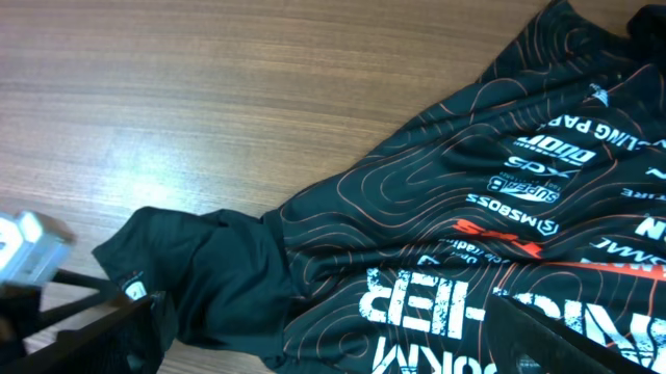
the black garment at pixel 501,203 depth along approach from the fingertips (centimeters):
22
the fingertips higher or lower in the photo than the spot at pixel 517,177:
lower
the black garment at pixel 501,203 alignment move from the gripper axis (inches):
right 7, down 3
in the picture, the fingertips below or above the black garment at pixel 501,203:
below
